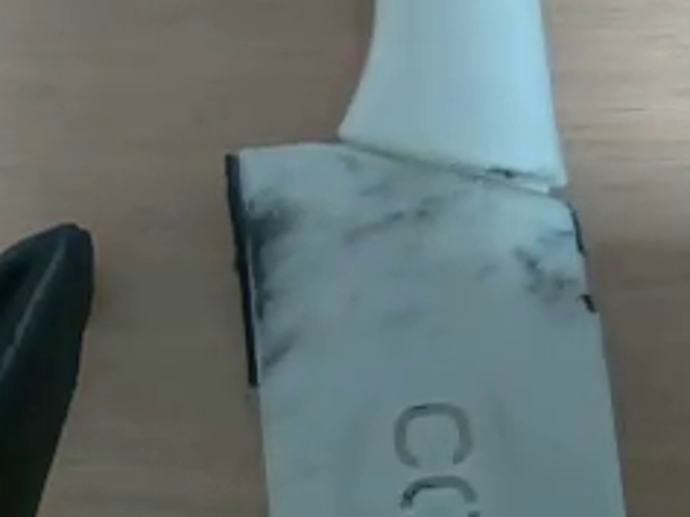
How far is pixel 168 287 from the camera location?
14.3cm

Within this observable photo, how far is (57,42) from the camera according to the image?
15.6cm

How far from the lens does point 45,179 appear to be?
151 millimetres

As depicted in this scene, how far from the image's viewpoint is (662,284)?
0.138m

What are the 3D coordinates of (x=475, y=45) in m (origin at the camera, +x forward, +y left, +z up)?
(0.127, -0.017, 0.028)

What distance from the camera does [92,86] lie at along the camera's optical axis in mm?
154

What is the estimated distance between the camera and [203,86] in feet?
0.501

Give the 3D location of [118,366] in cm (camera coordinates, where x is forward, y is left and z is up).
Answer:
(13.9, 3.2, -1.6)

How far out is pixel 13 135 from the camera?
153mm

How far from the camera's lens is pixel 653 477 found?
126 millimetres

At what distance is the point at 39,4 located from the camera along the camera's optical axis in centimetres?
15.7

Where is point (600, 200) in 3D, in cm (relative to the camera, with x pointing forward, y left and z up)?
(14.4, -3.9, 0.9)
